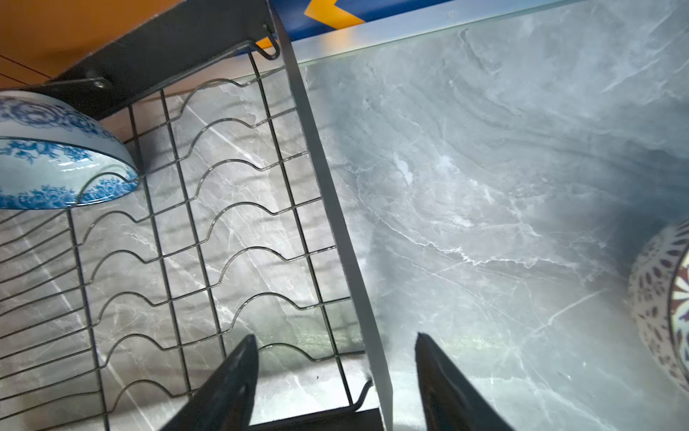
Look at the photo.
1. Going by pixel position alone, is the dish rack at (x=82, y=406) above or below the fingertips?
below
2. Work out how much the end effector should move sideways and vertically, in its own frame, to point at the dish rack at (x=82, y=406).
left: 249 millimetres; down: 183 millimetres
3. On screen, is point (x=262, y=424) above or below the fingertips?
below
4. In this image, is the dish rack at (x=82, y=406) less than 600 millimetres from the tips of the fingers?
yes
